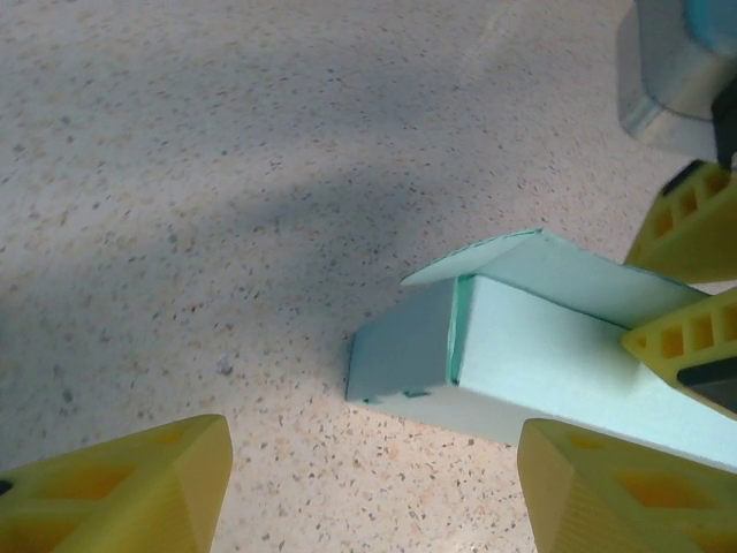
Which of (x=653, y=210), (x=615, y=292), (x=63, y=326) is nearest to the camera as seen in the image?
(x=615, y=292)

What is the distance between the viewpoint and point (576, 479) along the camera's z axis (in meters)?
0.069

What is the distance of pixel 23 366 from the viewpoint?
0.183 meters

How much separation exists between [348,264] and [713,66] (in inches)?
8.03

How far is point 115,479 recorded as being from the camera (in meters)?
0.071

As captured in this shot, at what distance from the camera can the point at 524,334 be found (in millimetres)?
154

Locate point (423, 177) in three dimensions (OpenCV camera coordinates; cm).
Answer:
(3.8, -6.8, 31.1)

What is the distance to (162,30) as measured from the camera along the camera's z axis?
27.6 centimetres

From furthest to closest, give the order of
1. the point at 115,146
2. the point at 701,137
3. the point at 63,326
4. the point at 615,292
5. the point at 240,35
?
the point at 240,35
the point at 115,146
the point at 63,326
the point at 615,292
the point at 701,137

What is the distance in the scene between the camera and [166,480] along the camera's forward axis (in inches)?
2.66

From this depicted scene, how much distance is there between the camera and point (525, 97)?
0.398 meters

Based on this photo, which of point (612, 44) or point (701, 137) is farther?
point (612, 44)

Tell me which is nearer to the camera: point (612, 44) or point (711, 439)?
point (711, 439)

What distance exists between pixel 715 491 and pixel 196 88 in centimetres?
29.5

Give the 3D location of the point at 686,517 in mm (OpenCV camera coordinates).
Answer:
(41, 31, 57)

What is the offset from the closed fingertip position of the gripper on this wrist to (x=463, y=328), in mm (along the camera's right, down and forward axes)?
(30, -17, 55)

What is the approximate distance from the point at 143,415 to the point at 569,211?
1.071 ft

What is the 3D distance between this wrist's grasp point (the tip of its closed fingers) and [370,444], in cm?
14.1

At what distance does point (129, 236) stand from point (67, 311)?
4.5 cm

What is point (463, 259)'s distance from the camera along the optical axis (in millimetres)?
141

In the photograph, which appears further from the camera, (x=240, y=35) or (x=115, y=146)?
(x=240, y=35)

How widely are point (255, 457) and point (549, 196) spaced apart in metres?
0.288

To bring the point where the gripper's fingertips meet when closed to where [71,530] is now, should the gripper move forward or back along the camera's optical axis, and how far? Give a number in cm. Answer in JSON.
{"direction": "back", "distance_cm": 3.5}

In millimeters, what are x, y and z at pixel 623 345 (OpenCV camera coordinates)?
(93, 25, 163)

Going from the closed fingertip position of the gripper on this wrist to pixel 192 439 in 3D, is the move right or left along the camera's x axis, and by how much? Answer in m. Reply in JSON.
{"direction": "left", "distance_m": 0.032}

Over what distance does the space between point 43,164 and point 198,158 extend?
7.3 centimetres

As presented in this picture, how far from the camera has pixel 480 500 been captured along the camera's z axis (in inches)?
9.26
